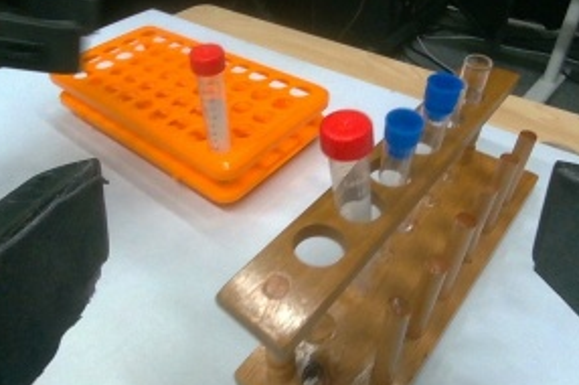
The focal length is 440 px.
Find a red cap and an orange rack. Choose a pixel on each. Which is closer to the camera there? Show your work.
Red cap: at (345, 126), depth: about 16.9 cm
Orange rack: at (130, 94), depth: about 36.9 cm
Depths: 16.9 < 36.9
Answer: red cap
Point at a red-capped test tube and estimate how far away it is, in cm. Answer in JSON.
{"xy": [207, 55], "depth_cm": 25.2}
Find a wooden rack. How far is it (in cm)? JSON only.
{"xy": [349, 319], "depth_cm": 23.3}
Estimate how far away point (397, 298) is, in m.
0.174
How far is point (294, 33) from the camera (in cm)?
60.6
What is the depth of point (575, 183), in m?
0.078
